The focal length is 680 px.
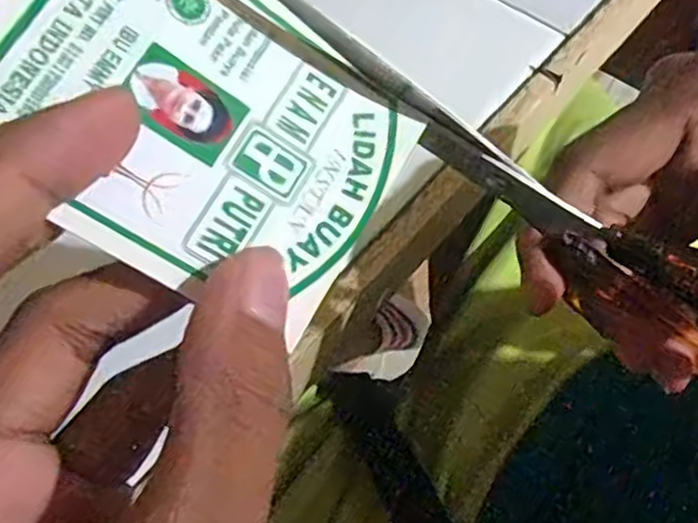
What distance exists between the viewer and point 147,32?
0.14m

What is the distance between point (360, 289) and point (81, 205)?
0.349 ft

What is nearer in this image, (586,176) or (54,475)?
(54,475)

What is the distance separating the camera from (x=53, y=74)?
0.429 ft

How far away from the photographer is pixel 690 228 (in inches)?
7.39

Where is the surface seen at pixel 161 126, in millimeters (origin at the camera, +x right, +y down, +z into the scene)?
(-35, -26, 136)

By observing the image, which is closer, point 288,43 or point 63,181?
point 63,181

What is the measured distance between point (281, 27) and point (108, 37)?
3.3 cm

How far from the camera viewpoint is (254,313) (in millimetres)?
127

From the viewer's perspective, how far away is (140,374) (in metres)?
0.15

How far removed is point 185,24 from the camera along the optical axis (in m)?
0.14

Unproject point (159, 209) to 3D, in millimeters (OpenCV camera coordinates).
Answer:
(-35, -10, 136)

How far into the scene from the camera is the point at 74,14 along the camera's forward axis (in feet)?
0.43

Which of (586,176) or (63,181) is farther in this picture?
(586,176)

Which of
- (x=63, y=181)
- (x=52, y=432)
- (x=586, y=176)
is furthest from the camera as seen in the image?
(x=586, y=176)

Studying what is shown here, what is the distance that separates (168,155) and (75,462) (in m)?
0.06

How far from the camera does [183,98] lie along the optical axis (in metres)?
0.14

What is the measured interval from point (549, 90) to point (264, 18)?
0.14 metres

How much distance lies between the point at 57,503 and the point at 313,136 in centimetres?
8.6

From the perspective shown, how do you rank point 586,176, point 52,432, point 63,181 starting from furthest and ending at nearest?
point 586,176, point 52,432, point 63,181

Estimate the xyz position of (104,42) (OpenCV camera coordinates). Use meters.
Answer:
(-0.044, -0.041, 0.133)

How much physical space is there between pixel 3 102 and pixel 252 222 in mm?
47

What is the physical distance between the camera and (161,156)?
136mm
